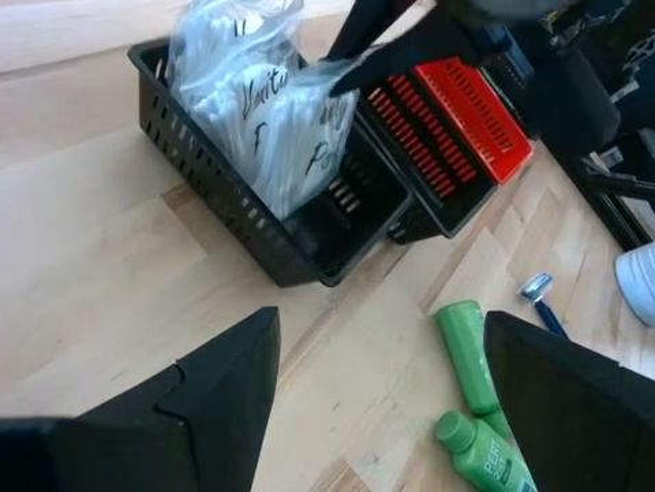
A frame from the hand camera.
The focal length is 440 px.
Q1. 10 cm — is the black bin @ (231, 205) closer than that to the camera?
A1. nope

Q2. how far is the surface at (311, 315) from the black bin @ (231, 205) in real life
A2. My estimate is 8.4 cm.

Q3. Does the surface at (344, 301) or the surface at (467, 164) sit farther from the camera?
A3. The surface at (467, 164) is deeper.

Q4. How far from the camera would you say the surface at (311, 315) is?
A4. Close to 27.5 cm.

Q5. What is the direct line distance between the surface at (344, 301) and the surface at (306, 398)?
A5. Looks like 7.0 cm.

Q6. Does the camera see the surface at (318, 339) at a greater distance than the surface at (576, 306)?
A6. nope

